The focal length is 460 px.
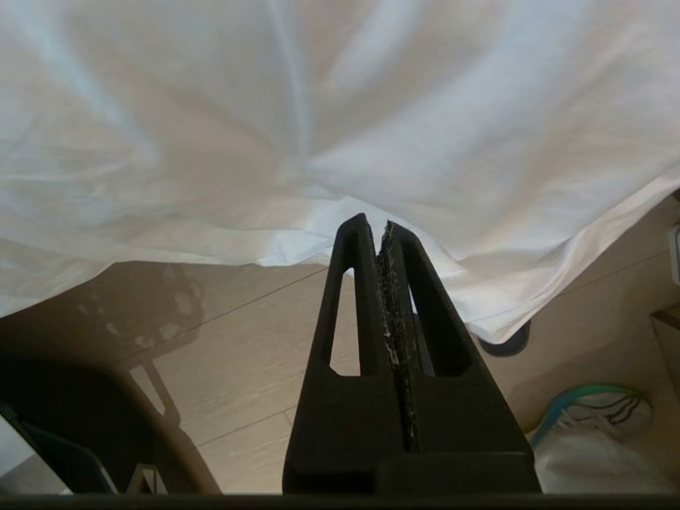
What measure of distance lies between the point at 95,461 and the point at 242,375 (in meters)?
0.265

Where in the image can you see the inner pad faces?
(395, 312)

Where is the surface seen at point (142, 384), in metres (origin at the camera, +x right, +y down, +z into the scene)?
(-0.349, 0.230, 0.807)

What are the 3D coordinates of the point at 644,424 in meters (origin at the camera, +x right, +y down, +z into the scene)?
(0.537, 0.299, 0.785)

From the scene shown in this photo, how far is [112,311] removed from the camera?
0.781m

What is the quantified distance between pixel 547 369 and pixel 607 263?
205 mm

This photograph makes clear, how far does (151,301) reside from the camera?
0.774 metres

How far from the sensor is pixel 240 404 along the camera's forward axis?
810 millimetres

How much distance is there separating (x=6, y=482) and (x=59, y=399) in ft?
0.359

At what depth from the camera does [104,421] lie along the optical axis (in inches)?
26.47

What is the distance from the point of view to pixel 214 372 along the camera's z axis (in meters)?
0.799

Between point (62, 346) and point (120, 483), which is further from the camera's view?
point (62, 346)

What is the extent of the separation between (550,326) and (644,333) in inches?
6.42

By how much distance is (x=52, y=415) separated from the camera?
59.6 cm

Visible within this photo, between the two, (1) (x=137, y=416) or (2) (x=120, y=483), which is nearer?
(2) (x=120, y=483)

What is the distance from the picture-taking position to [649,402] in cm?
78.7

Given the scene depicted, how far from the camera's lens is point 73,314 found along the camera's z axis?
78.4 centimetres
